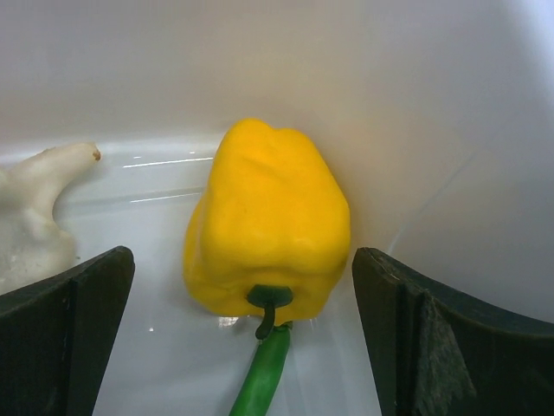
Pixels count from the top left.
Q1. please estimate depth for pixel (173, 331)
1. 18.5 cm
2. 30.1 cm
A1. 1

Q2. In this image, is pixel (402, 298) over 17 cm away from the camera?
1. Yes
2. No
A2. 2

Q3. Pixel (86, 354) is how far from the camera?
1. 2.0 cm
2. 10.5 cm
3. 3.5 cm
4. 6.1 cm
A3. 2

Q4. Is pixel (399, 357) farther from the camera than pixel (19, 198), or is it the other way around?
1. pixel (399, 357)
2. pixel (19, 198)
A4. 2

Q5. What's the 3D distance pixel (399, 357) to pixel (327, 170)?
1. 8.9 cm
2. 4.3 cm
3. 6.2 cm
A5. 1

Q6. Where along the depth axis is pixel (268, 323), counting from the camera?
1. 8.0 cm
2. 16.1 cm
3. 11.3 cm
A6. 2

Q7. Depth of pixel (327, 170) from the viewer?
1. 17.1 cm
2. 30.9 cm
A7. 1

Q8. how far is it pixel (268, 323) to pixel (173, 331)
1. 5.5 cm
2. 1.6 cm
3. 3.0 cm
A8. 1

